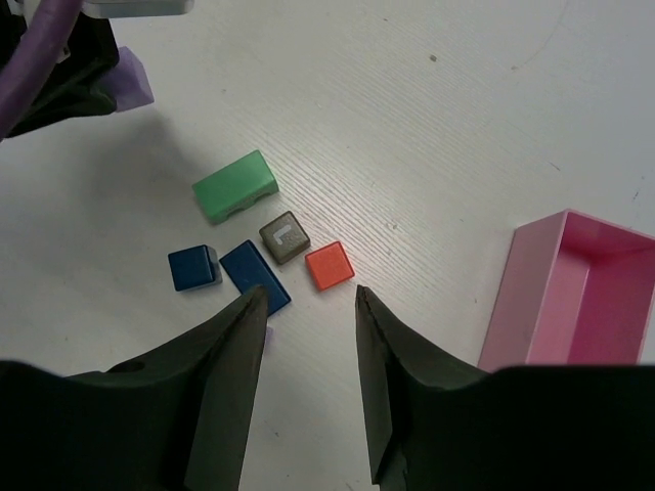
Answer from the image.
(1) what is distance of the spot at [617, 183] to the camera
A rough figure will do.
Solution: The spot at [617, 183] lies at roughly 14 inches from the camera.
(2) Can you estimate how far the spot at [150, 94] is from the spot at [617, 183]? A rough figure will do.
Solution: The real-world distance between the spot at [617, 183] and the spot at [150, 94] is approximately 15 inches.
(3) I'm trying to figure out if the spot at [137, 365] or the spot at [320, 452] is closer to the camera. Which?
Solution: When the spot at [137, 365] and the spot at [320, 452] are compared by distance to the camera, the closer is the spot at [137, 365].
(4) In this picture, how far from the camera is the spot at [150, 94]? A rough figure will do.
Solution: From the viewpoint of this photo, the spot at [150, 94] is 11 inches away.
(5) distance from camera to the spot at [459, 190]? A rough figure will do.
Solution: From the viewpoint of this photo, the spot at [459, 190] is 14 inches away.
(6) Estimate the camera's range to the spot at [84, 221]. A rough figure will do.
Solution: The depth of the spot at [84, 221] is 13 inches.
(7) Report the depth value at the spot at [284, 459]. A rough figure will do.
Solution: The spot at [284, 459] is at a depth of 12 inches.
